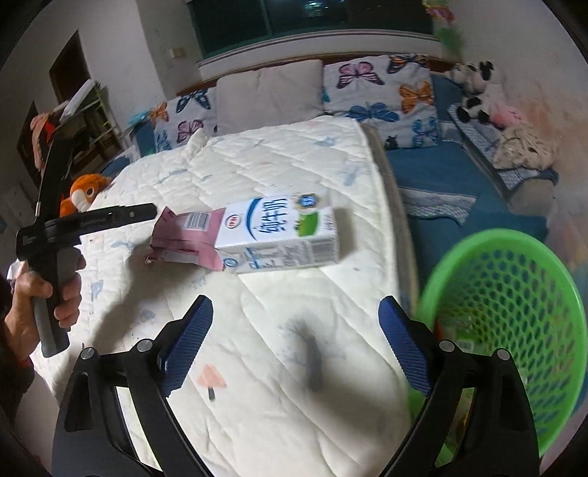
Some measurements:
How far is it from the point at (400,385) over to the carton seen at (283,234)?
15.1 cm
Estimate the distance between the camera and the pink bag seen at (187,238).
23.4 cm
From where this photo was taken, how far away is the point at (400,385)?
12.4 cm
